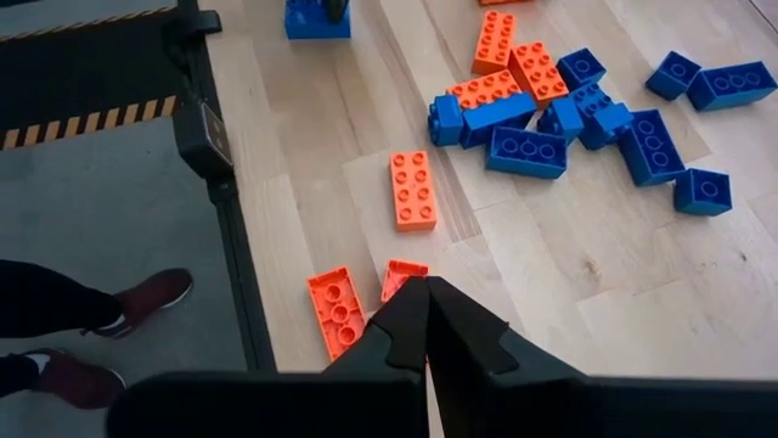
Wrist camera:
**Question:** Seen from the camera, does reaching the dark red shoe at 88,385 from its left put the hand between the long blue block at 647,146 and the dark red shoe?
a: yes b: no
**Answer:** b: no

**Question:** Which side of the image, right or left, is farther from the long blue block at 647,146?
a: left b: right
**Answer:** a: left

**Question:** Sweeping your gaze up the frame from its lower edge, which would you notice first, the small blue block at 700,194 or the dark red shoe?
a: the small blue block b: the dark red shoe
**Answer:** b: the dark red shoe

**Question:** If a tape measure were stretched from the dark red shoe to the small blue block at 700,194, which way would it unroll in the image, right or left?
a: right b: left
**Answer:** a: right

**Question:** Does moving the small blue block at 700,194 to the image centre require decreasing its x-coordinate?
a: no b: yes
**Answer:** b: yes

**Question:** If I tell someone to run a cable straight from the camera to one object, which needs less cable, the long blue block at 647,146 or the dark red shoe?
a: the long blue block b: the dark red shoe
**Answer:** a: the long blue block

